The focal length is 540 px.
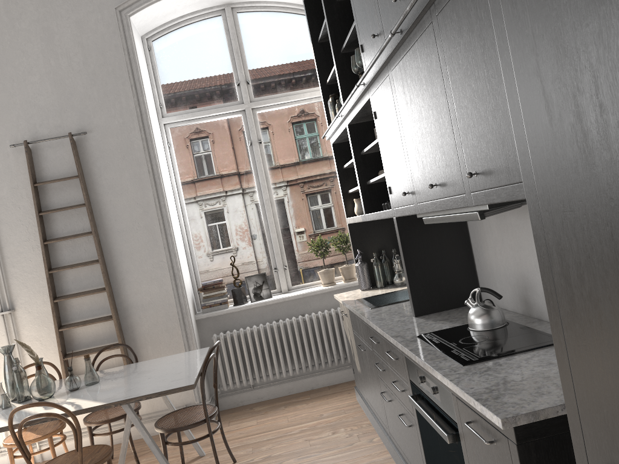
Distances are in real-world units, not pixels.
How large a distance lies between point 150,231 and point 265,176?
49.9 inches

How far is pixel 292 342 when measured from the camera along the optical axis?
505cm

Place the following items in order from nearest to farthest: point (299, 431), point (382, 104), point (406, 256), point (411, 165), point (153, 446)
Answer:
point (411, 165)
point (382, 104)
point (406, 256)
point (153, 446)
point (299, 431)

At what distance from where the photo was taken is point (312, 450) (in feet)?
12.6

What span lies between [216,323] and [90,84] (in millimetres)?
2466

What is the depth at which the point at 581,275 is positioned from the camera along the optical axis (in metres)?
1.02

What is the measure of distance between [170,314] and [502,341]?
11.0 ft

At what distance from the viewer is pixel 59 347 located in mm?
4656

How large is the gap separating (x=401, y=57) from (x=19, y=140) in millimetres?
3772

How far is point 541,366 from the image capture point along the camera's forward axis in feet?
6.02

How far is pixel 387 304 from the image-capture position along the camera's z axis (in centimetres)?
360

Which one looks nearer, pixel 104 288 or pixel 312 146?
pixel 104 288

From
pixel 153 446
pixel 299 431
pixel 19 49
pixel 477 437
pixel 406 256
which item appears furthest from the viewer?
pixel 19 49

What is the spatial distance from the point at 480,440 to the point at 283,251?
3804mm

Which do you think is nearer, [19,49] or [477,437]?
[477,437]

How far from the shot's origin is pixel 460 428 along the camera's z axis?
196 centimetres

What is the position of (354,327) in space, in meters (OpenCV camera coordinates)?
(0.34, 0.69, 4.06)

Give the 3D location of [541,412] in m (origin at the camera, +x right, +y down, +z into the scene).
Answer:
(0.65, 0.49, 1.49)

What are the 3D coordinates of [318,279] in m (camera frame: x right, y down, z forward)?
(0.09, 0.44, 5.50)

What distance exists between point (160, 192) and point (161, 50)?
1.55 meters

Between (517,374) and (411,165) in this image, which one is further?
(411,165)

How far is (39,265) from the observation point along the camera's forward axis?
4.75 meters

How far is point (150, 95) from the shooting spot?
16.8 ft
